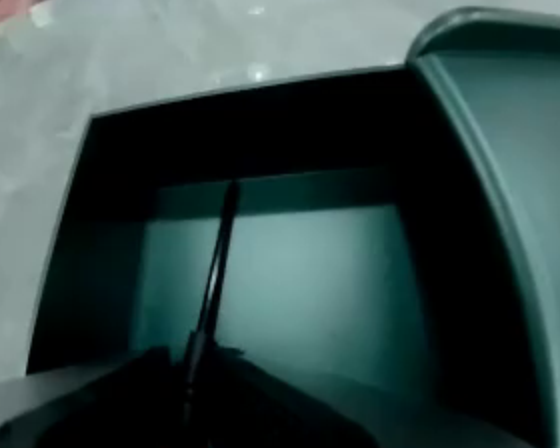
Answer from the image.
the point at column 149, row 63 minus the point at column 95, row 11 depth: -0.055 meters
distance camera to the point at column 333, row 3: 0.217 meters
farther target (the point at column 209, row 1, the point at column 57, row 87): The point at column 209, row 1
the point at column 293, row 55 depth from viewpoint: 0.191 meters
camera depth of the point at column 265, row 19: 0.212 meters
